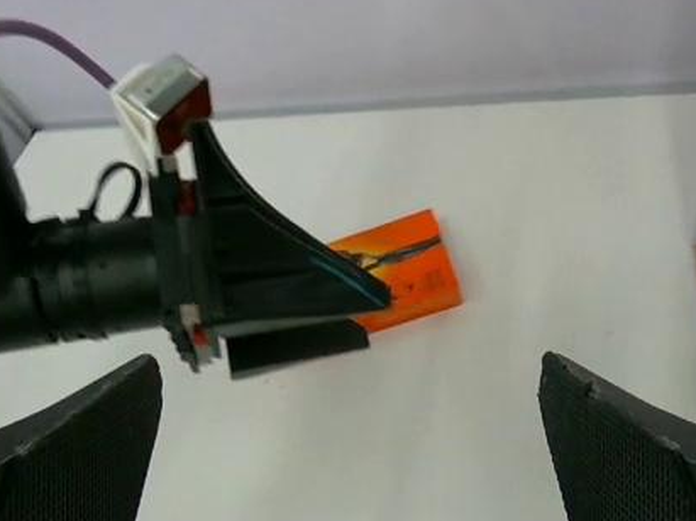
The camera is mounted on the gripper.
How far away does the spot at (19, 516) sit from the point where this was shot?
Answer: 8.6 centimeters
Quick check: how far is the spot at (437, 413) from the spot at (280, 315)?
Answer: 28.7 centimeters
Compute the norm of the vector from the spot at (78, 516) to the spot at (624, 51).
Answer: 70.5 centimeters
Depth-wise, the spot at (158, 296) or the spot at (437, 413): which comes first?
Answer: the spot at (158, 296)
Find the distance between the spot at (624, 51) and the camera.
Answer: 67.5 centimeters
